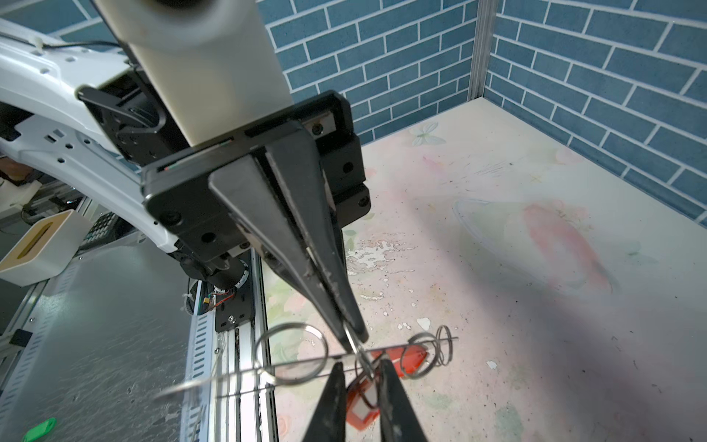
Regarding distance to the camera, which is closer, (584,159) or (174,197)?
(174,197)

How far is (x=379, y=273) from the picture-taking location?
0.46 m

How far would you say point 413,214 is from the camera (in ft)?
1.71

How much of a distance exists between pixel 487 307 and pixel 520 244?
0.430ft

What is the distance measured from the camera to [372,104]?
69.3cm

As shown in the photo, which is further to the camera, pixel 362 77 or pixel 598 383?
pixel 362 77

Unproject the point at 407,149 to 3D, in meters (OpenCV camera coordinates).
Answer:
(0.127, -0.201, 0.655)

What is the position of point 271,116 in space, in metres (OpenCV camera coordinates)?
(-0.039, -0.047, 0.110)

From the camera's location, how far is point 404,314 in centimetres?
40.3

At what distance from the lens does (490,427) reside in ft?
0.99

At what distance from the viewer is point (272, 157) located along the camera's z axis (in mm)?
95

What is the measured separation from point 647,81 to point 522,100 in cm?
25.5

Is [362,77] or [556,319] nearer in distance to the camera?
[556,319]

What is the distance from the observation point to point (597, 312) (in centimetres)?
35.1

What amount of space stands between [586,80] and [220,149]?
687 millimetres

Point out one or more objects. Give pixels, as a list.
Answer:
- white box [37,245]
- green tag [40,428]

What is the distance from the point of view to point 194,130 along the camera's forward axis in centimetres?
10.2
